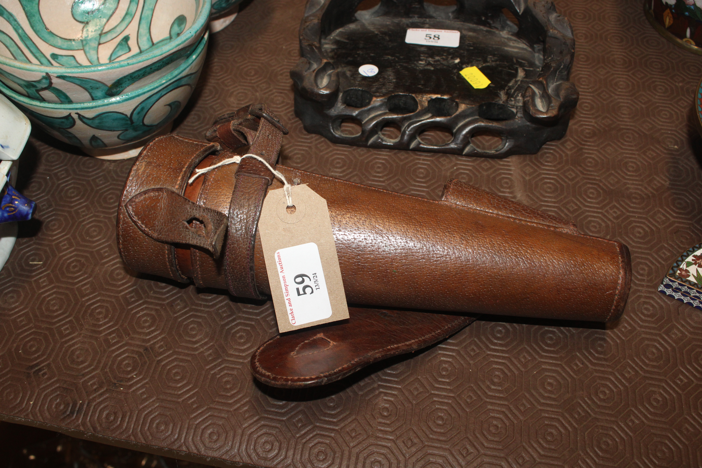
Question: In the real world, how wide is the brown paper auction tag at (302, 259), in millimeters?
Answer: 42

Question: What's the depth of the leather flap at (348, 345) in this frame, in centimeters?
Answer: 43.2

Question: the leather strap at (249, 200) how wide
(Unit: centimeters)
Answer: 1.9

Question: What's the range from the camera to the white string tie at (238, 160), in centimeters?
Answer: 42.2

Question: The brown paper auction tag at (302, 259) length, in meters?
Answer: 0.082

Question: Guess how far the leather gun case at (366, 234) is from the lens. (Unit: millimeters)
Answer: 423

